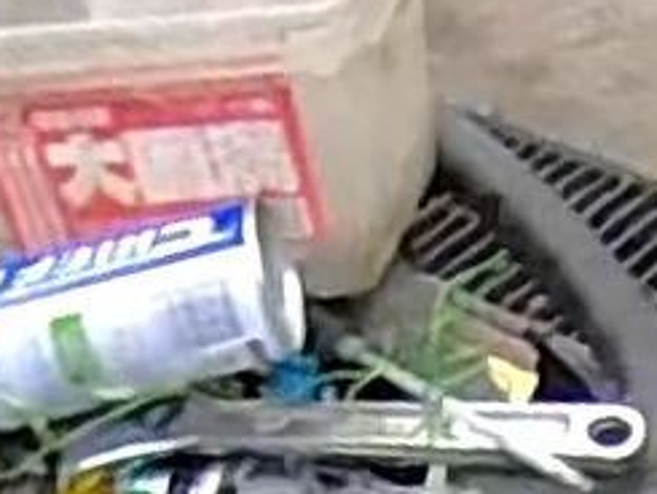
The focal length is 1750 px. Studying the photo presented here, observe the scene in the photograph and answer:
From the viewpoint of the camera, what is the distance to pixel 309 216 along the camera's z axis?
0.733m

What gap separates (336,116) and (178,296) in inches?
3.88

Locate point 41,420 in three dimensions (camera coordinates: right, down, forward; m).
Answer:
(-0.112, 0.068, 0.711)

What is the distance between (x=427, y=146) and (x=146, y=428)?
0.196 m

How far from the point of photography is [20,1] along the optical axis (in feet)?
2.669

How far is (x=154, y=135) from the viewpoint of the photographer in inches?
28.49

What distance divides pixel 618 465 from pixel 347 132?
0.586 feet

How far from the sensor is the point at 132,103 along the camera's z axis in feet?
2.351

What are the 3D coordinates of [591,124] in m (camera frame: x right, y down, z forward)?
(0.412, -0.192, 2.731)

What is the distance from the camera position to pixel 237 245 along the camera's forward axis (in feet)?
2.251

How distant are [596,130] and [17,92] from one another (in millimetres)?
2078

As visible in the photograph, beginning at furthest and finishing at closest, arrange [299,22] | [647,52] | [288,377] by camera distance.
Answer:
1. [647,52]
2. [288,377]
3. [299,22]

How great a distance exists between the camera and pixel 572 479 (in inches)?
25.15

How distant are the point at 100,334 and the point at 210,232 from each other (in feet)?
0.185

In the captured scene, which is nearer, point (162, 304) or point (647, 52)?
point (162, 304)

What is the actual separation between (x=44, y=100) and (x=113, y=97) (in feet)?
0.095

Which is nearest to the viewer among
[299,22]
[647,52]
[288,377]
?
[299,22]

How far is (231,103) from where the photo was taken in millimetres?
704

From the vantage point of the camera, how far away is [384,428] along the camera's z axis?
0.693m

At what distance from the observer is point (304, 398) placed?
73.4cm

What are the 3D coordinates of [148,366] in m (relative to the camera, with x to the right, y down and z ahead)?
(-0.068, 0.046, 0.689)

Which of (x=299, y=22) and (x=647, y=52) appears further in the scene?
(x=647, y=52)
